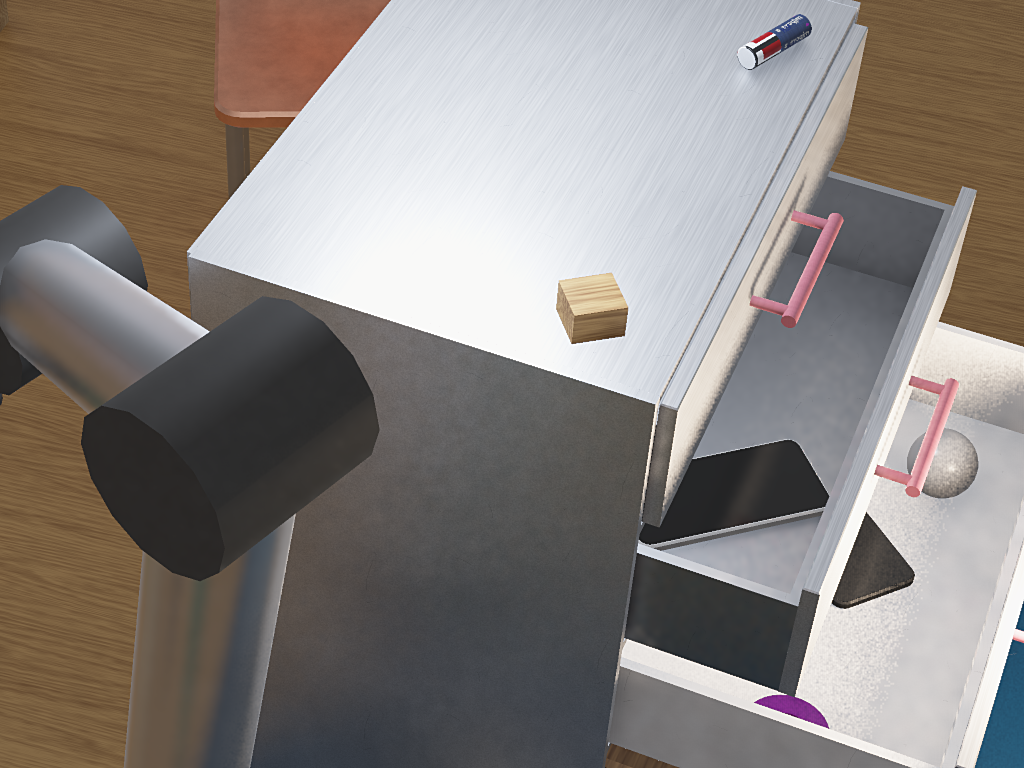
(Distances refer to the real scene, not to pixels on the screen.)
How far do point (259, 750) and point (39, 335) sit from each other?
560 millimetres

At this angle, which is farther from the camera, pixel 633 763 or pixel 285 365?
pixel 633 763

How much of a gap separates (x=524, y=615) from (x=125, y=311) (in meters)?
0.415

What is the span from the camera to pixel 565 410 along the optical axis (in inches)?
51.82

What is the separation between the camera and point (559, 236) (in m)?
1.393

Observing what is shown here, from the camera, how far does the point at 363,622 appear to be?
1.539 meters

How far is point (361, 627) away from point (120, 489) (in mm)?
514

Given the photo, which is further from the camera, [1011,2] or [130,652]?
[1011,2]

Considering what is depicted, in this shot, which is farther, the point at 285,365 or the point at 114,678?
the point at 114,678

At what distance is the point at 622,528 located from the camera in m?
1.367

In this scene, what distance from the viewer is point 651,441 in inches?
51.56

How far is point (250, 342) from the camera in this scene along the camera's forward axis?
104.3 cm

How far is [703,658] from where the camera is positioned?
4.733 feet

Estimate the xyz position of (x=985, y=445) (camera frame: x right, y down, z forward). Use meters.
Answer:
(0.402, 0.052, 1.786)

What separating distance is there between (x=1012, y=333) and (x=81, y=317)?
267.4 centimetres

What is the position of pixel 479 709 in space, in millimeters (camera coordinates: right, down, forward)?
(-24, 241, 1554)

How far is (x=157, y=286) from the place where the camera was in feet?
11.801
